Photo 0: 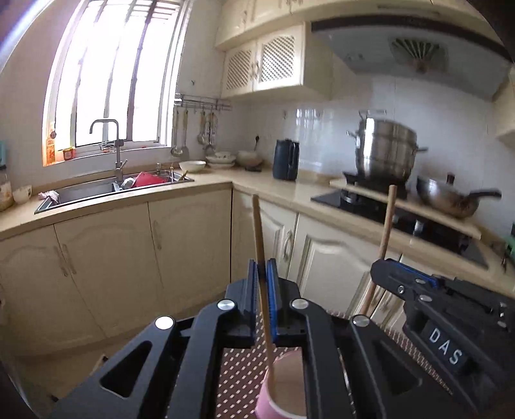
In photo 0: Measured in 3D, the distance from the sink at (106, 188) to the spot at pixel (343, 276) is one hundred thirty-two centimetres.
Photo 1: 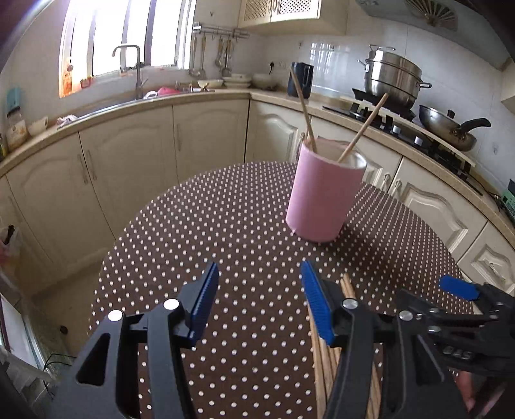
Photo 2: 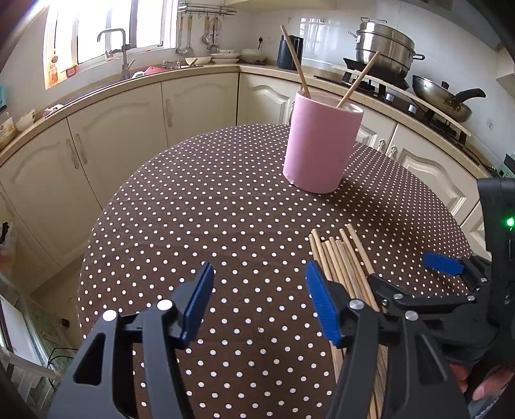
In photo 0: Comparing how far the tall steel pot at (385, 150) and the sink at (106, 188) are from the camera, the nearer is the tall steel pot.
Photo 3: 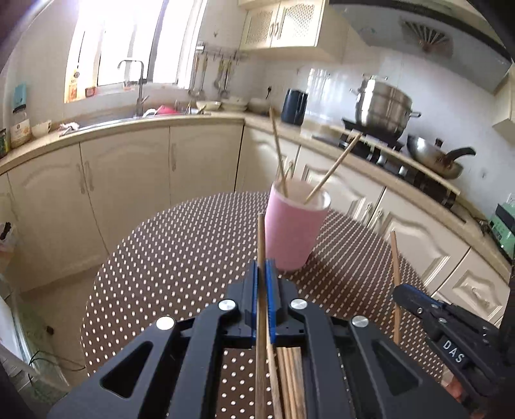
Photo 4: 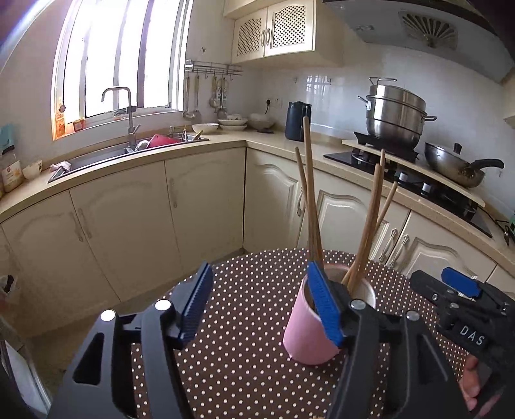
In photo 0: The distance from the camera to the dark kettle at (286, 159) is one hundred six centimetres.
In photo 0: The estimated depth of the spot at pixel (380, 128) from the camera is sixty-one centimetres.
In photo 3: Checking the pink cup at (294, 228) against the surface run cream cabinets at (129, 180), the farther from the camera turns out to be the surface run cream cabinets.
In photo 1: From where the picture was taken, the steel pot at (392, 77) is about fifty-four centimetres away.
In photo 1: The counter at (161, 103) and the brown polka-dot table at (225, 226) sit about seventy-four centimetres from each other.
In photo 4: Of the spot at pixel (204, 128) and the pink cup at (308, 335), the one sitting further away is the spot at pixel (204, 128).
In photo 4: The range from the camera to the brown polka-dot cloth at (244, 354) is twenty-one centimetres.
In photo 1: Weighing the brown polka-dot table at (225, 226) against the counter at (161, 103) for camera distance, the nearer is the brown polka-dot table.
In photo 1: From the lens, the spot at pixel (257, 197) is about thirty-two centimetres away.
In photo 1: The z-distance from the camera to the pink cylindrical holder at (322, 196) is twenty-one centimetres.
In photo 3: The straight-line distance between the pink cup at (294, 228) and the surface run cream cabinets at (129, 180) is eighty-six centimetres.
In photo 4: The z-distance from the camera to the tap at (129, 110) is eighty-three centimetres.
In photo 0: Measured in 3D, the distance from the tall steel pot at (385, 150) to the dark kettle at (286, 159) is fifty-five centimetres.
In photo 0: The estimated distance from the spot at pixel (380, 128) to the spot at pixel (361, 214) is thirty-five centimetres.
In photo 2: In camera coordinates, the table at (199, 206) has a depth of twenty-one centimetres.
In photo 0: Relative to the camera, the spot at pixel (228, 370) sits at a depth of twenty-three centimetres.
